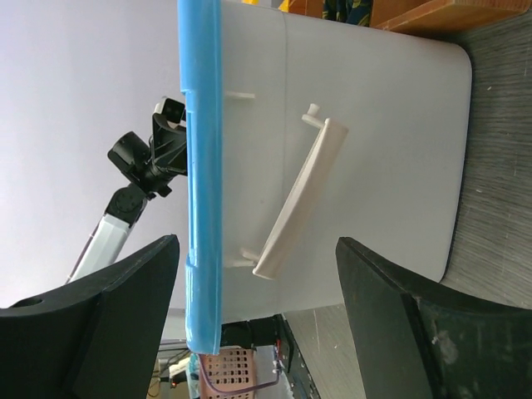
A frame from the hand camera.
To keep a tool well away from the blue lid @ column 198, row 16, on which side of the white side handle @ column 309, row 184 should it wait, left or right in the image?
right
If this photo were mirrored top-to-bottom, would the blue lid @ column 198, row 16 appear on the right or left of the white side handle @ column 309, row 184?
left
